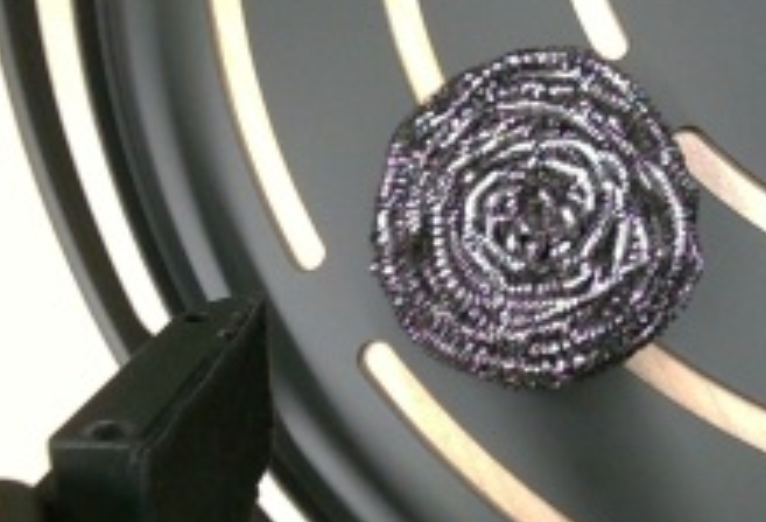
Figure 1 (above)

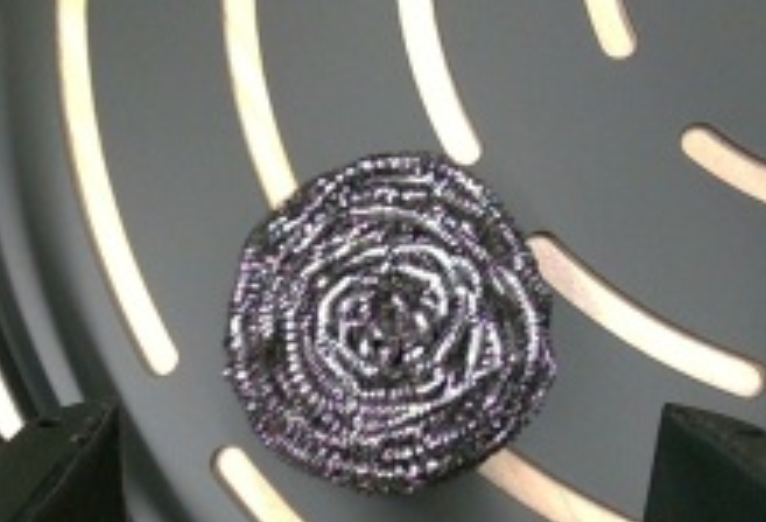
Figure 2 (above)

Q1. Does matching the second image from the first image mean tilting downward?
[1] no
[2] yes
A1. [1] no

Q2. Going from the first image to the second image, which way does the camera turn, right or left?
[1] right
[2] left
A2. [1] right

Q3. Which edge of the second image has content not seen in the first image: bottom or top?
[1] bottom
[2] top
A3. [2] top

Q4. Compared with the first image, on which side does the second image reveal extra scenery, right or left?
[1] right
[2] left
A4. [1] right

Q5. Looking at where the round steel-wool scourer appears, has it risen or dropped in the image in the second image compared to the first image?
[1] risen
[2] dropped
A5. [2] dropped

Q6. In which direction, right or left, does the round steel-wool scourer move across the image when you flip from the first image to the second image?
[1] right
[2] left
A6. [2] left

